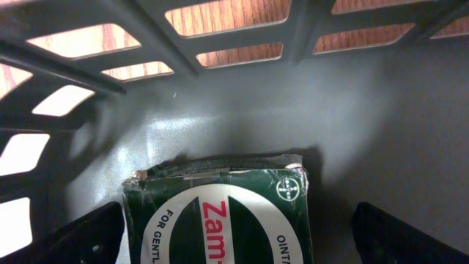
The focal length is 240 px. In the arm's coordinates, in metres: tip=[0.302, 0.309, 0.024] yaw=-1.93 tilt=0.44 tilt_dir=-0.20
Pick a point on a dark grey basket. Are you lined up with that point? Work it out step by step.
Dark grey basket: at (381, 110)
Spot straight below the gripper: (233, 216)
Offset right in the picture ~ 0.057 m
Offset up in the picture ~ 0.043 m
Picture right, in the arm's axes = (cos(yaw), sin(yaw)) = (cos(-1.93), sin(-1.93)) = (-0.352, -0.936)
Picture up, in the arm's axes = (-sin(yaw), cos(yaw)) = (0.936, -0.352)
Move = offset right * picture right + offset up * picture up = 0.057 * (-0.352, -0.936) + 0.043 * (0.936, -0.352) = (0.020, -0.068) m
Goal = tip + move = (0.302, 0.309) + (0.020, -0.068) = (0.322, 0.241) m
Length of the move = sqrt(0.020**2 + (-0.068)**2) = 0.071 m
Lined up (within 0.02 m)? 0.071 >= 0.02, so no
